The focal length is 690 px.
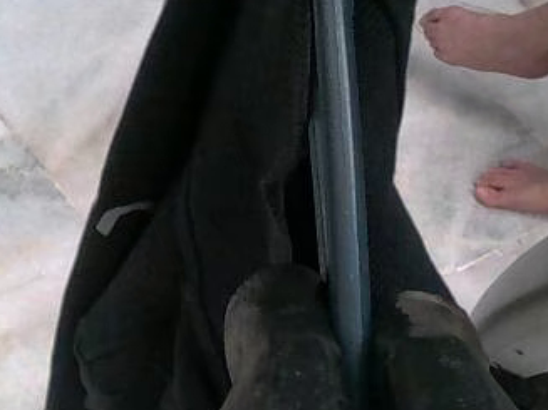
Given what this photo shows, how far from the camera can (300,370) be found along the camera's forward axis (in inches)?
2.66

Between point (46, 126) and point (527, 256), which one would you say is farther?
point (46, 126)

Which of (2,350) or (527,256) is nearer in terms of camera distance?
(527,256)

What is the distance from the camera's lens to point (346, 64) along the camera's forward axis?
9.8 centimetres

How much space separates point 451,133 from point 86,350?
0.920m

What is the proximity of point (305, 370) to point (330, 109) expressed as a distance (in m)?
0.042

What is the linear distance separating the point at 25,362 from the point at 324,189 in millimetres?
823

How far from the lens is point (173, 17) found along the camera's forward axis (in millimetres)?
153

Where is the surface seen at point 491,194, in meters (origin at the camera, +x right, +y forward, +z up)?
(0.330, 1.024, 0.014)

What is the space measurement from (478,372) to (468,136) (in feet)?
3.542

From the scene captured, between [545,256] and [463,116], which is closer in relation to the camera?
[545,256]

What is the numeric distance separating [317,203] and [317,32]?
1.00 inches

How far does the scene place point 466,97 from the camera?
1.139 meters

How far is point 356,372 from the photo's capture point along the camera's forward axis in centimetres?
7.5

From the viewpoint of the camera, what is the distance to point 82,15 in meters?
1.127

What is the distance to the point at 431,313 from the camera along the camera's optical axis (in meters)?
0.077

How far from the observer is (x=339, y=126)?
95 mm

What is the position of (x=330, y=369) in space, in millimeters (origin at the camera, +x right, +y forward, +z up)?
(6, 70, -17)

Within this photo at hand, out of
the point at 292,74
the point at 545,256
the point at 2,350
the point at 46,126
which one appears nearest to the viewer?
the point at 292,74

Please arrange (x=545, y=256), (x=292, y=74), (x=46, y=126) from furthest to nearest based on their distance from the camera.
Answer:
(x=46, y=126)
(x=545, y=256)
(x=292, y=74)

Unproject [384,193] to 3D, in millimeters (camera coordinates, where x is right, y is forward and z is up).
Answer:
(19, 118, 2)

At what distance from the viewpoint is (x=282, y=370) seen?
0.222 feet

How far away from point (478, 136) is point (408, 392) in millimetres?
1090
